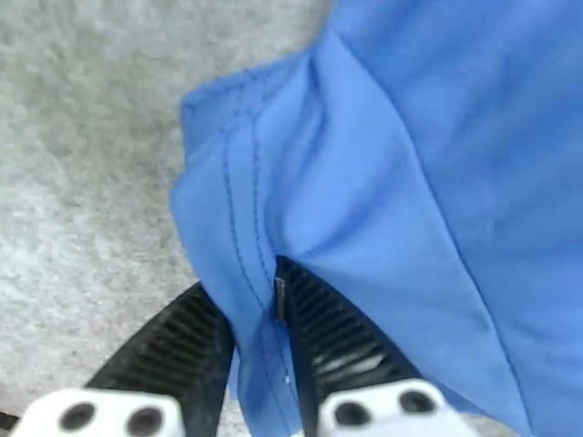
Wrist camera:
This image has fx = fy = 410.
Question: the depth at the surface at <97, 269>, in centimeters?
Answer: 11.8 centimeters

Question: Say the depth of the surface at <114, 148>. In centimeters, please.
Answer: 9.6 centimeters

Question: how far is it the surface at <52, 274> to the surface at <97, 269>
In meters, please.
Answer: 0.015 meters

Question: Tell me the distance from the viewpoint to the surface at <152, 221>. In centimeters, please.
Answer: 10.6 centimeters

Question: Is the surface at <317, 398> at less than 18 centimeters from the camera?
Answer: yes

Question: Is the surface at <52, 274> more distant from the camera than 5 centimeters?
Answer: yes

